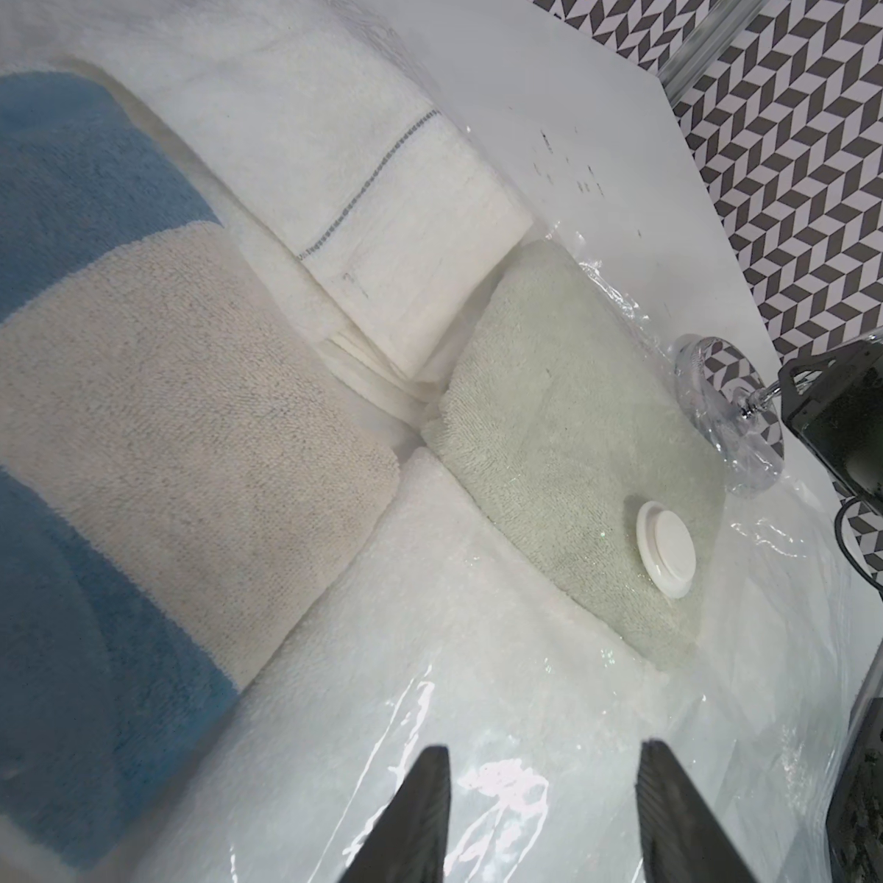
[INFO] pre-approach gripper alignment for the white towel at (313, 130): Left 9 cm and up 11 cm
